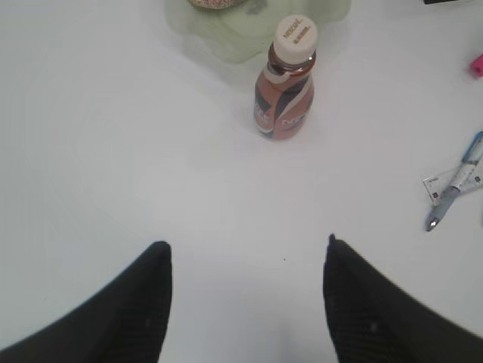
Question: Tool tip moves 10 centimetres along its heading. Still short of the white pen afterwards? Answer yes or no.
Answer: Yes

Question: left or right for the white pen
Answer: Right

